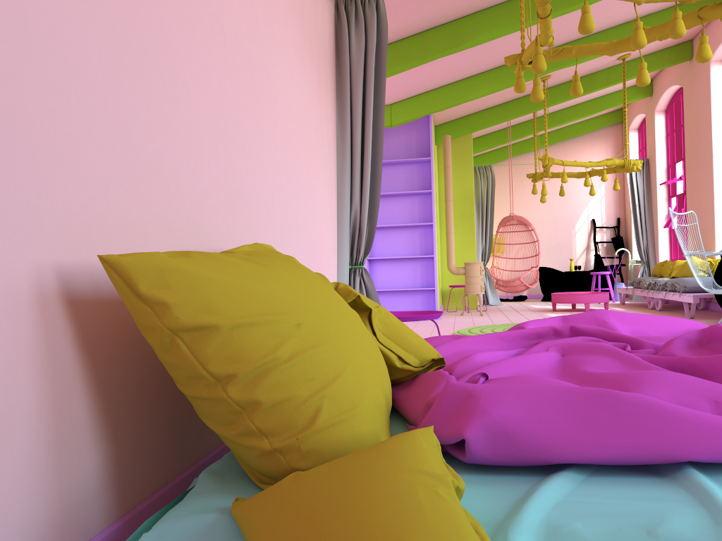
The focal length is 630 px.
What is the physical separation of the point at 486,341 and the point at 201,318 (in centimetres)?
140

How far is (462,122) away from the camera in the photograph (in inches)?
399

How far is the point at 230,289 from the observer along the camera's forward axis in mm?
1403

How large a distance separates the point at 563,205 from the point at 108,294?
44.4 ft

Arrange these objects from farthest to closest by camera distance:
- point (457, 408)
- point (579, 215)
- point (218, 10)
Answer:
point (579, 215)
point (218, 10)
point (457, 408)

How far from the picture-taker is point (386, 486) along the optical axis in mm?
1085

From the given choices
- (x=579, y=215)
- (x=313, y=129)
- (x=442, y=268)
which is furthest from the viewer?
(x=579, y=215)

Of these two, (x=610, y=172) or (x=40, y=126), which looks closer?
(x=40, y=126)

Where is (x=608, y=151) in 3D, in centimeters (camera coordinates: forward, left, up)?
(1380, -546, 278)

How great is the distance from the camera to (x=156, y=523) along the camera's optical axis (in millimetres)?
1336

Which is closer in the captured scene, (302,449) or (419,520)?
(419,520)

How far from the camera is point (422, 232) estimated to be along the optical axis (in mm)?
9259

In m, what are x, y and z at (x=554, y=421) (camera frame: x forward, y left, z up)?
(1.42, -0.44, -0.33)

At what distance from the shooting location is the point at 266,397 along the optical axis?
1.35 m

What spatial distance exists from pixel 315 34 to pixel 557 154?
36.4 ft

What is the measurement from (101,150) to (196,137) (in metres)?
0.59

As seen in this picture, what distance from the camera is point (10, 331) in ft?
3.94

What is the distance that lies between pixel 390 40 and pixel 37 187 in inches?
214

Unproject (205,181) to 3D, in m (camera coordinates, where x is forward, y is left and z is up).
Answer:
(2.16, 0.54, 0.33)

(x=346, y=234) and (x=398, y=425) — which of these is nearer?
(x=398, y=425)

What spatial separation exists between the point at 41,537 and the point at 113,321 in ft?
1.68

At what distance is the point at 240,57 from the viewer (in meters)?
2.56

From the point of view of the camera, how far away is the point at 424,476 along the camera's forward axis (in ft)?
3.70
